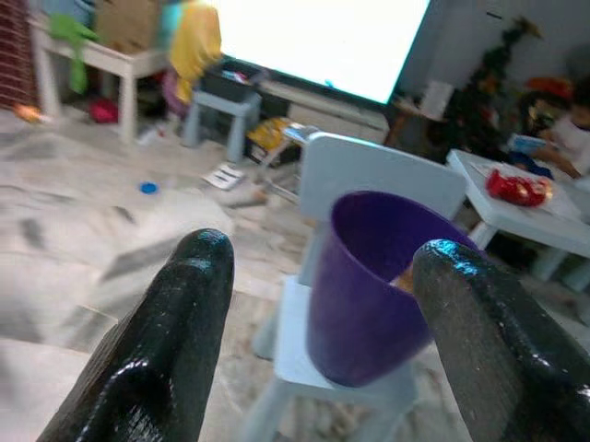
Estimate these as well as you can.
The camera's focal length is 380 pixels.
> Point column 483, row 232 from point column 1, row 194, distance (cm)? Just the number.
158.9
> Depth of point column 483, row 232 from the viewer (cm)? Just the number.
115.6
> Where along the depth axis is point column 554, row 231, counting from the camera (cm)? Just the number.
112.5
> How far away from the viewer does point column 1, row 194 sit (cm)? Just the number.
126.1
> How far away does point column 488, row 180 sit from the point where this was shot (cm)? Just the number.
125.5
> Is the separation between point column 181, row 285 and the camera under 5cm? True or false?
False.
